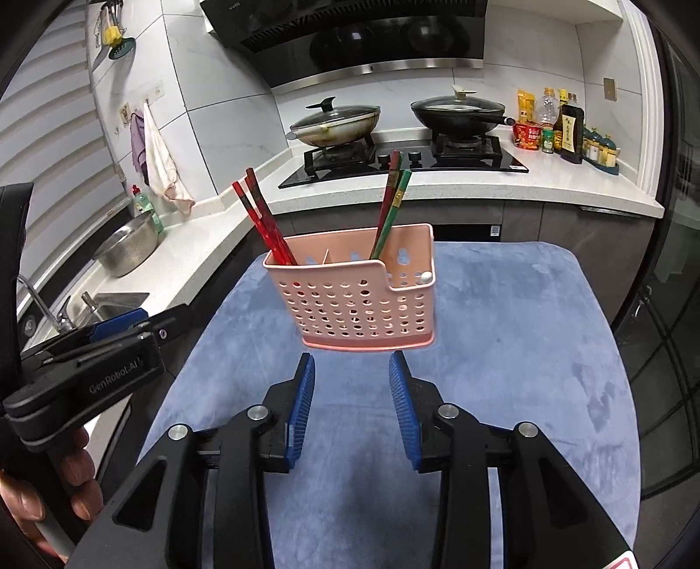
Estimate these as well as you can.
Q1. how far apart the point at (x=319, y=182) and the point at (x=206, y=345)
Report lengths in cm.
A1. Approx. 56 cm

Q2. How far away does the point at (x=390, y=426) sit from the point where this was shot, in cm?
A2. Approx. 27 cm

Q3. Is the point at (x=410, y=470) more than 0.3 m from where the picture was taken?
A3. Nope

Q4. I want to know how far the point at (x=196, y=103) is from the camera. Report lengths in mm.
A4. Approx. 565 mm

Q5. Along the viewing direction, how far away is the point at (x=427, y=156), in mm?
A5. Approx. 760 mm

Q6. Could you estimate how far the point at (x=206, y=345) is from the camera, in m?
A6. Approx. 0.42 m

